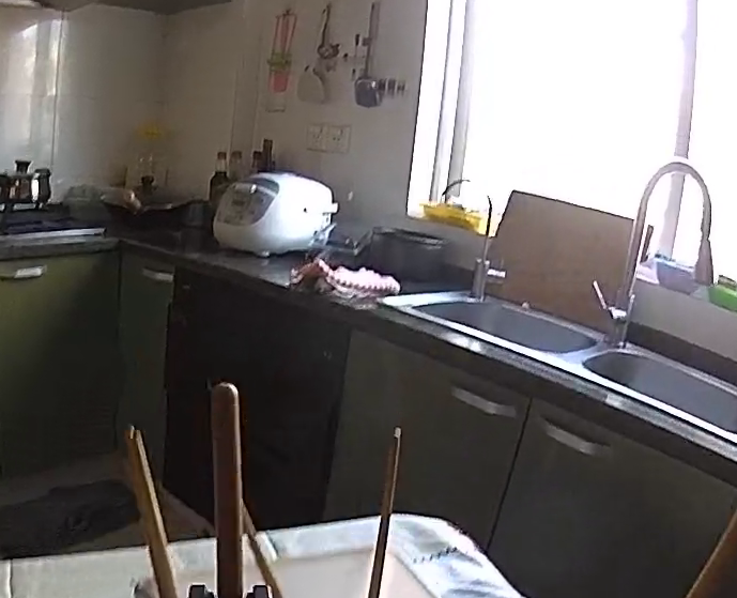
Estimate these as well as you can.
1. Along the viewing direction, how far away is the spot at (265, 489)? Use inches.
58.9 inches
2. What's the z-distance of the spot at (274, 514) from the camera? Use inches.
58.6 inches
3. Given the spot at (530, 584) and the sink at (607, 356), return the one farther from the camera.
The sink at (607, 356)
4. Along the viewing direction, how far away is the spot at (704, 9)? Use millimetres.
1391 millimetres
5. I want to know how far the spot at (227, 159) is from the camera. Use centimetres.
218.2 centimetres
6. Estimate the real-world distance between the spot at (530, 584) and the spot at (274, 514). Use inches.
26.7 inches
